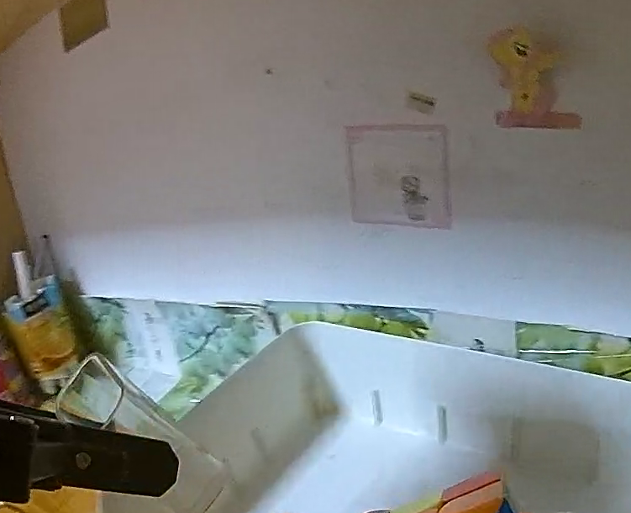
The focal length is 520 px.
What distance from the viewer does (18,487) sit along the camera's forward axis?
9.8 centimetres

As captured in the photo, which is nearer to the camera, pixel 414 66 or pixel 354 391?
pixel 414 66

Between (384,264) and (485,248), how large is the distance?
7.7cm

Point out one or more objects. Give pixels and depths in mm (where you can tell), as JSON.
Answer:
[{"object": "clear container", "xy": [124, 408]}, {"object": "white bin", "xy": [586, 437], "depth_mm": 290}]

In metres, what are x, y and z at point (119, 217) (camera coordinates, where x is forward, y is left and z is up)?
(0.520, 0.205, 0.050)

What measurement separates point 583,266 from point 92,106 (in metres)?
0.469

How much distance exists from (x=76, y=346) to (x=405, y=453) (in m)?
0.458

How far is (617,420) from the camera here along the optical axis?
27.3 centimetres

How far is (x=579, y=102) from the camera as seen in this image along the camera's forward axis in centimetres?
26.3

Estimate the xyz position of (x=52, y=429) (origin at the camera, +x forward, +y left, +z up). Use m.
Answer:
(0.126, 0.075, -0.042)

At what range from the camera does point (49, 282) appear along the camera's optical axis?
1.925ft

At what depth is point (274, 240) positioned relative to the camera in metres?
0.419

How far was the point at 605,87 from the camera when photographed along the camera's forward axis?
9.89 inches

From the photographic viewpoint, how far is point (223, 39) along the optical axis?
377 millimetres

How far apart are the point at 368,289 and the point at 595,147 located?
7.60 inches

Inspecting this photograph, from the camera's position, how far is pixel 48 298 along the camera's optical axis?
580 millimetres

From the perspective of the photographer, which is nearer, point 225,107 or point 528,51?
point 528,51

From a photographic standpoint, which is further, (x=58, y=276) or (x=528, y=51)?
(x=58, y=276)
